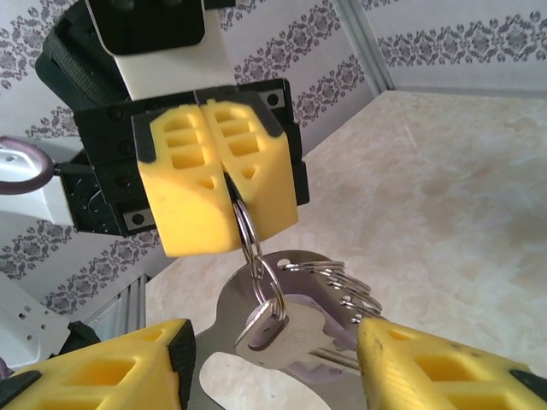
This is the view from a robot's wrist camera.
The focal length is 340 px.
(1) depth of the spot at column 149, row 177
Solution: 10.2 centimeters
(2) Which sits closer to the camera, the spot at column 116, row 108 or the spot at column 412, row 215, in this frame?
Solution: the spot at column 116, row 108
(3) From the camera's point of view, how much farther is the spot at column 543, row 263 than the spot at column 171, row 109?
Solution: 17.8 centimeters
